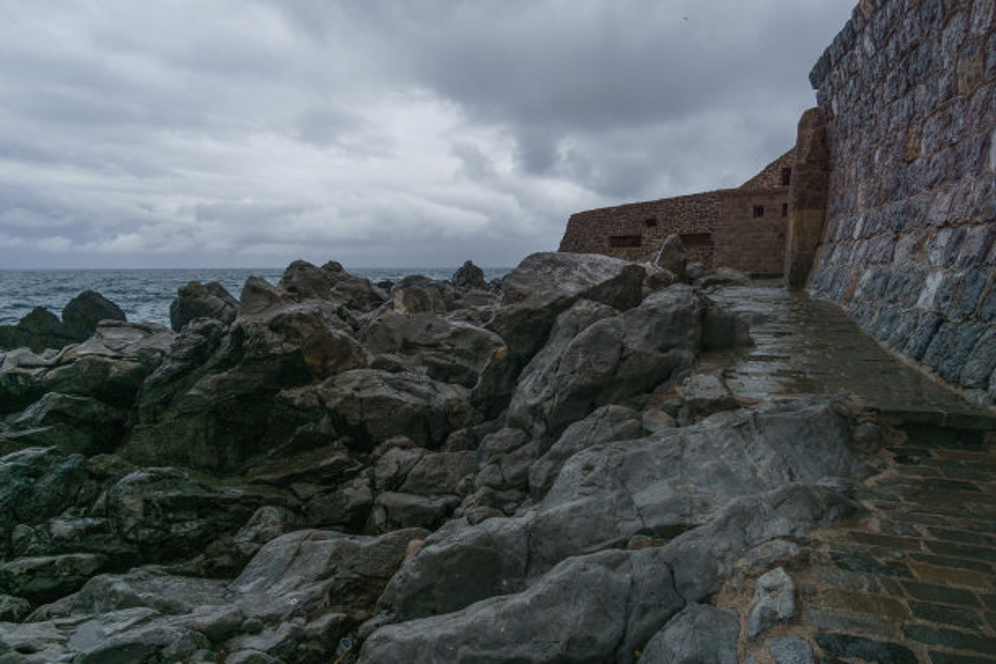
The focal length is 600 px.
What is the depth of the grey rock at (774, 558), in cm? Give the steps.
Edges: (736, 566), (804, 550)
Actual size ≈ 31.0 cm
Apparent size = sqrt((804 - 736)^2 + (566 - 550)^2) = 70 px
Distance from the camera = focal length * actual size / apparent size = 600 * 31.0 / 70 = 265.7 cm
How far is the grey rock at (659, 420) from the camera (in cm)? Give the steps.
Edges: (642, 421), (676, 421)
Actual size ≈ 26.8 cm
Apparent size = 676 - 642 = 34 px
Distance from the camera = focal length * actual size / apparent size = 600 * 26.8 / 34 = 472.9 cm
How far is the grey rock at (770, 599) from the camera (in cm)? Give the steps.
Edges: (780, 567), (748, 640)
Actual size ≈ 31.3 cm
Apparent size = sqrt((780 - 748)^2 + (640 - 567)^2) = 80 px
Distance from the camera = focal length * actual size / apparent size = 600 * 31.3 / 80 = 234.8 cm
